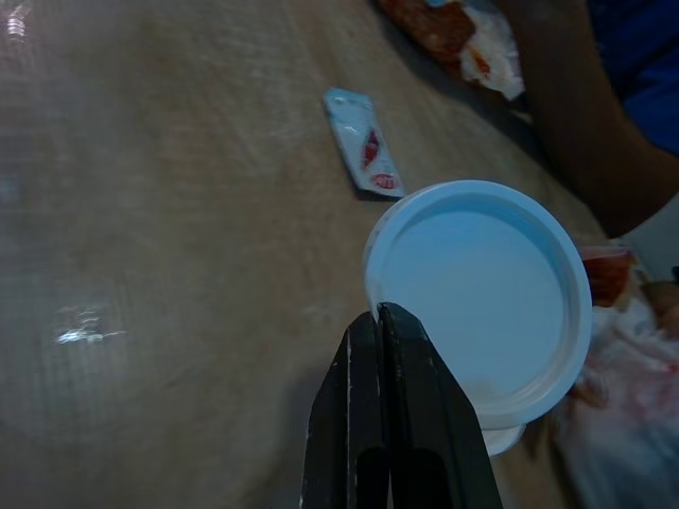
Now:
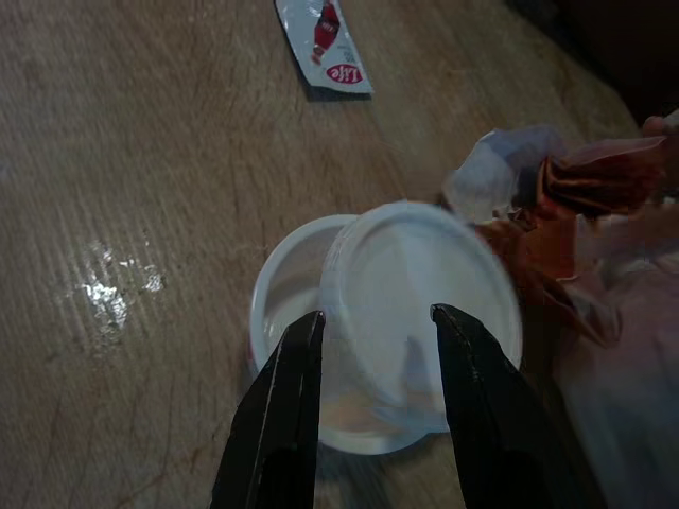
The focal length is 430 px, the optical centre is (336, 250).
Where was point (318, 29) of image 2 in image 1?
[366, 147]
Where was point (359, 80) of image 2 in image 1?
[394, 186]
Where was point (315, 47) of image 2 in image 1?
[364, 160]
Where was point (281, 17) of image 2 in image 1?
[336, 136]
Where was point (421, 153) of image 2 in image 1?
hidden
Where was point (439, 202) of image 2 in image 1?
hidden
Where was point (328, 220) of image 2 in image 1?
hidden
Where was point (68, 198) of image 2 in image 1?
[186, 262]
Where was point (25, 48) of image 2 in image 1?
[161, 149]
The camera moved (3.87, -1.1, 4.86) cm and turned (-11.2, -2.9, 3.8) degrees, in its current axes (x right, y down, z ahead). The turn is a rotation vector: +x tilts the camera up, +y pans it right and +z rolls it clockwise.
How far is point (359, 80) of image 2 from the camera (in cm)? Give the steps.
Same point in image 1: (394, 186)
Lens distortion: small
Corrected for the turn = (394, 186) rotated by (11.2, 2.9, -3.8) degrees = (412, 91)
Parallax in x = 412 - 359 = 53 px
Pixels from centre = 412 - 336 = 76 px
Depth = (focal length × move right - pixels from centre × move ahead) / parallax = (430 × 3.87 - 76 × 4.86) / 53 = (1664.1 - 369.36) / 53 = 1294.74 / 53 = 24.4 cm
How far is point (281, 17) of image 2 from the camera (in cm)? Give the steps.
Same point in image 1: (336, 136)
Lens distortion: small
Corrected for the turn = (336, 136) rotated by (11.2, 2.9, -3.8) degrees = (348, 39)
Parallax in x = 348 - 281 = 67 px
Pixels from centre = 348 - 336 = 12 px
Depth = (focal length × move right - pixels from centre × move ahead) / parallax = (430 × 3.87 - 12 × 4.86) / 67 = (1664.1 - 58.32) / 67 = 1605.78 / 67 = 24.0 cm
